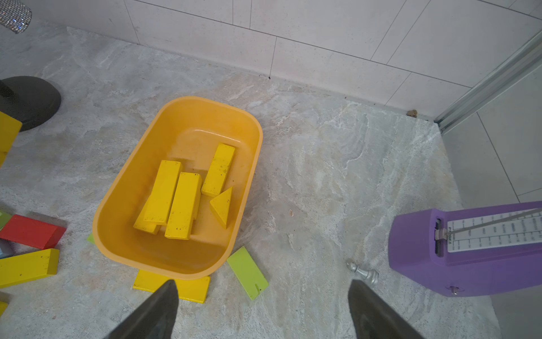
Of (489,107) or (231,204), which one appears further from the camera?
(489,107)

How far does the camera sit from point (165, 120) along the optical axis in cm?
30.6

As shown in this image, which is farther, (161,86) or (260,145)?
(161,86)

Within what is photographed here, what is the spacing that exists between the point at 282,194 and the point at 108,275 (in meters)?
0.27

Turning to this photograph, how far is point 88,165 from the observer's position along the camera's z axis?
315mm

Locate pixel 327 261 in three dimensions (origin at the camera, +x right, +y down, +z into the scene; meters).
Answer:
(0.100, 0.120, 0.295)

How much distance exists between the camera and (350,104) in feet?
1.50

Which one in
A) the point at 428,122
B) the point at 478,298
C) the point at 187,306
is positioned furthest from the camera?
the point at 428,122

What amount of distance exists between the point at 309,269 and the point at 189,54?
20.81 inches

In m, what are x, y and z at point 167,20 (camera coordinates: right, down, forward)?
(-0.214, -0.330, 0.425)

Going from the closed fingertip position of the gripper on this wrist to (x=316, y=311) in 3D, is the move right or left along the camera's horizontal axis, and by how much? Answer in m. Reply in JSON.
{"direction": "right", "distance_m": 0.073}

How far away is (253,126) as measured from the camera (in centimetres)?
32.0

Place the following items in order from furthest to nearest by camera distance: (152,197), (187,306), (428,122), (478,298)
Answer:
(428,122) > (478,298) > (152,197) > (187,306)

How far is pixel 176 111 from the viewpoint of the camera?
317mm

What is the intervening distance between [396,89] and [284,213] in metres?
0.41

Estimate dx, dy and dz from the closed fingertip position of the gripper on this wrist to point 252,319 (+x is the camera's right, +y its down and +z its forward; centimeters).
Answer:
(-1.5, 12.3, 15.7)

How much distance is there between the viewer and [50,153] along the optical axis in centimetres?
31.5

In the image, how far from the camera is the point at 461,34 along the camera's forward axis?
0.36 metres

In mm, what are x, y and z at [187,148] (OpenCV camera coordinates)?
(-138, -51, 345)

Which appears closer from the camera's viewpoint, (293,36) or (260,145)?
(260,145)

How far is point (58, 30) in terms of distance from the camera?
1.450 feet

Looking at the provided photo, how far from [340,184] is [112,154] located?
0.41 meters

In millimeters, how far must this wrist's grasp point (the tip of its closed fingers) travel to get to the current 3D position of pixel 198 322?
208

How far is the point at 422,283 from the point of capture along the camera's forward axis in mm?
294

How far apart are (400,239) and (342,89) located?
353 mm

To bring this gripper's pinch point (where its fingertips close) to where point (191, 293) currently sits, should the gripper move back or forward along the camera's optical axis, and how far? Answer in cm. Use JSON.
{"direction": "forward", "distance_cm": 14.7}

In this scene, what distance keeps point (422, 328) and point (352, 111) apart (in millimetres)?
389
